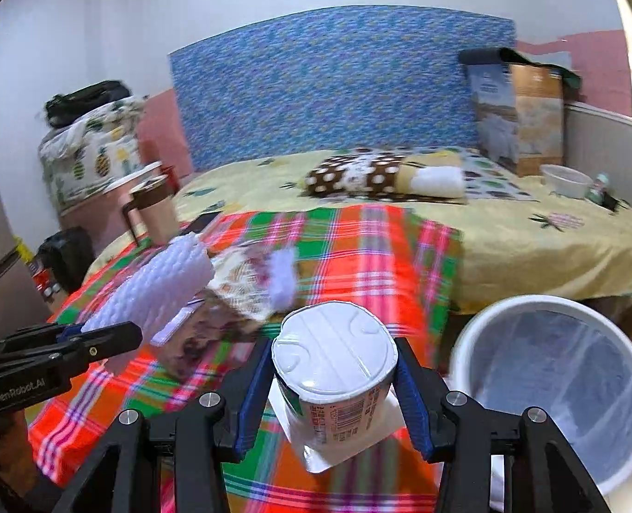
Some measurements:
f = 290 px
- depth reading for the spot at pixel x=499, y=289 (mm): 375
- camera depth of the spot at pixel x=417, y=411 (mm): 69
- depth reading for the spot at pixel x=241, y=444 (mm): 58
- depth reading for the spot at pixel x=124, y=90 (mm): 665
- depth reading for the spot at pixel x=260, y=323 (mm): 192
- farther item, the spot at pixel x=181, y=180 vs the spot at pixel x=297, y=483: spot at pixel x=181, y=180
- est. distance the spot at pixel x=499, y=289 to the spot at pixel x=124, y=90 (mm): 1133
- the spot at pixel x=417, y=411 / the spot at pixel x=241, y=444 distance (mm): 49
